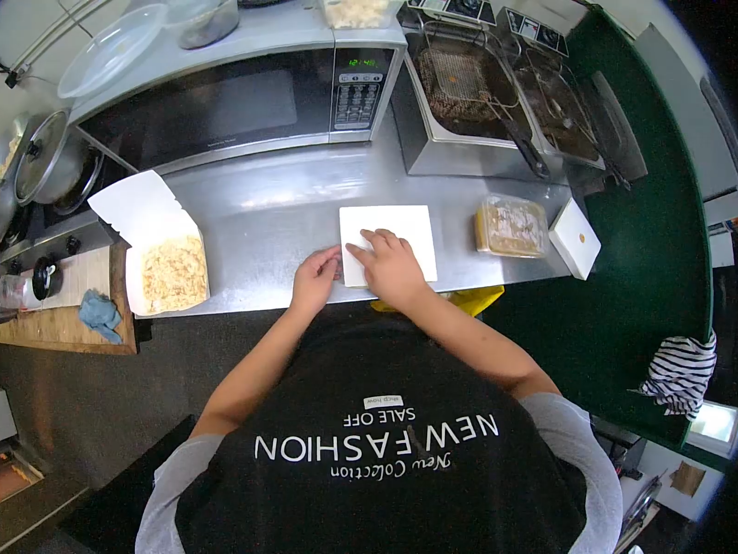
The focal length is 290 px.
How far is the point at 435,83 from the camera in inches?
19.79

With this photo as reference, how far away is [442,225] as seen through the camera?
57.5 cm

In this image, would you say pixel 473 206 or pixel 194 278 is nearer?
pixel 194 278

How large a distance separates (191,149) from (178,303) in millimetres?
317

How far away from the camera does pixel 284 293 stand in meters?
0.515

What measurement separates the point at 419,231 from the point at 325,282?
19.9cm

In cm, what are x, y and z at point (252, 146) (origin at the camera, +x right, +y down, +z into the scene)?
(-22.7, -26.6, 49.3)

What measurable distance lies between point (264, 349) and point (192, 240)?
0.280m

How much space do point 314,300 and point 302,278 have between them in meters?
0.042

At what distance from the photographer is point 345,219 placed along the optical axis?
50.1 cm

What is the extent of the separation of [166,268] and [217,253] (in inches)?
4.39

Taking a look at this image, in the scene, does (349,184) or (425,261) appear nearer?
(425,261)

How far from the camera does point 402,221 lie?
0.511 m

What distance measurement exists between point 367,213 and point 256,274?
0.236 m

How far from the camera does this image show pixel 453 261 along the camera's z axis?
569 mm

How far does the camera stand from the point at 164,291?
1.458 ft

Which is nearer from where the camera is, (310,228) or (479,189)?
(310,228)

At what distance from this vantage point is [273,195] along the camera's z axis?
20.94 inches

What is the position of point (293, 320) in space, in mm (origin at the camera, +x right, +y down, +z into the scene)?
(-112, 65, 407)

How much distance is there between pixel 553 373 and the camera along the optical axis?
548 mm

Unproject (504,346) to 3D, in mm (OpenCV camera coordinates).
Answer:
(196, 95, 364)
